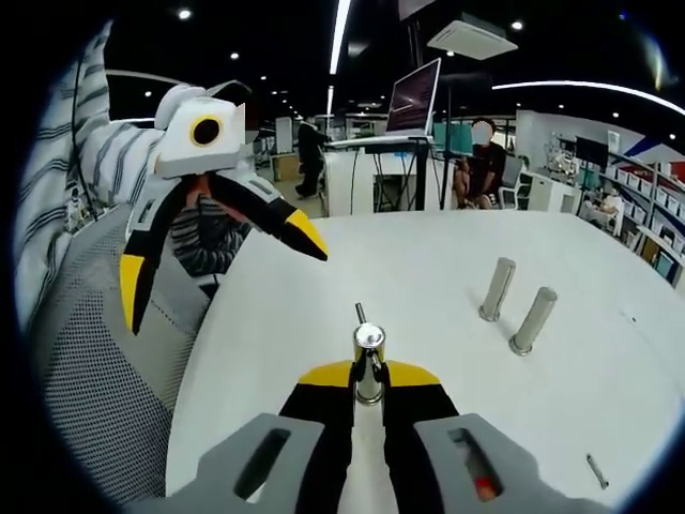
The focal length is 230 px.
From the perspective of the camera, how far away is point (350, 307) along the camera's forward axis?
231 mm

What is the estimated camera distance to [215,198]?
185 millimetres

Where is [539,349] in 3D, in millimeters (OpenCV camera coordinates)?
(178, 85, 156)

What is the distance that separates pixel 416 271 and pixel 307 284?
0.139 m

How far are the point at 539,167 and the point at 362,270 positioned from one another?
551.7 centimetres

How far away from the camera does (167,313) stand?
17.9cm

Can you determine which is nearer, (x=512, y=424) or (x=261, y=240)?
(x=512, y=424)

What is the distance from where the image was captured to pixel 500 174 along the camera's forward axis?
1754 millimetres

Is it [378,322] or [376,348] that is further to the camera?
[378,322]

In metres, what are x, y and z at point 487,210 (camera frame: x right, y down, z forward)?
(0.357, -0.142, 0.541)

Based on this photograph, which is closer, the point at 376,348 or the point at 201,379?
the point at 376,348

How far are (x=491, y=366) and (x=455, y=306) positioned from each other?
83mm

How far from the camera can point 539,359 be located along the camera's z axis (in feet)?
0.481

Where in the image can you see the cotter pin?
(361, 313)

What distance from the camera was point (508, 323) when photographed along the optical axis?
193mm

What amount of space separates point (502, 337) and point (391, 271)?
0.524 feet

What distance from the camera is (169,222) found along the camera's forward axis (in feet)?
0.423

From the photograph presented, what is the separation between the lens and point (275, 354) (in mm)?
177

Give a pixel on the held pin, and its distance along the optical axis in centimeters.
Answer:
(369, 357), 9.3 centimeters
